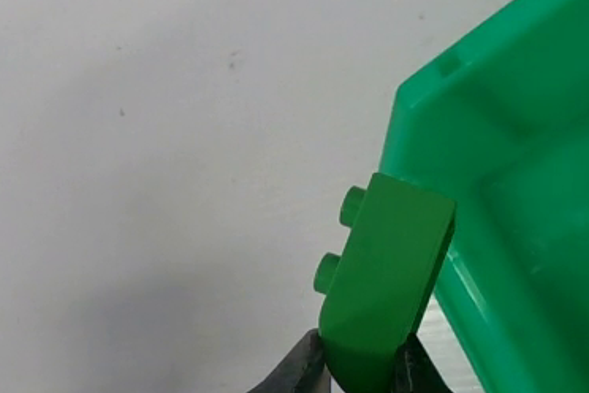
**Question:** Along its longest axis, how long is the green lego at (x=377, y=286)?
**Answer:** That's around 1.7 inches.

